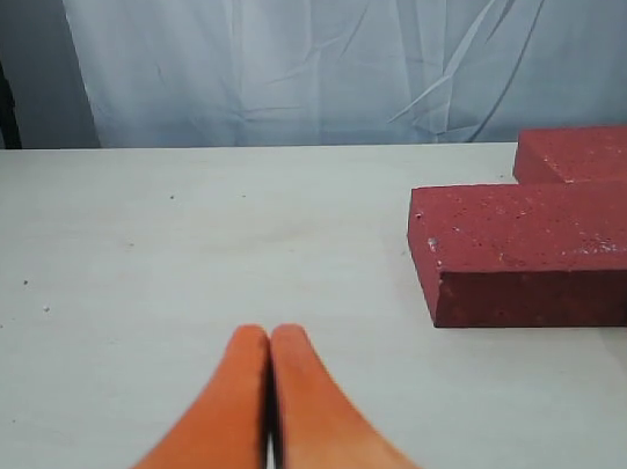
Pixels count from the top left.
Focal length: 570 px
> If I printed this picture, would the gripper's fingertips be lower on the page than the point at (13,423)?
No.
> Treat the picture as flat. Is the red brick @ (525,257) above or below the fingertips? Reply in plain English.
The red brick @ (525,257) appears above the fingertips in the picture.
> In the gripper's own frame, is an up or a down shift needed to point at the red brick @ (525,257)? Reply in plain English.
Move the gripper down.
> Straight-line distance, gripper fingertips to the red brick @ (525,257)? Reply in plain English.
32.3 cm from the fingertips.
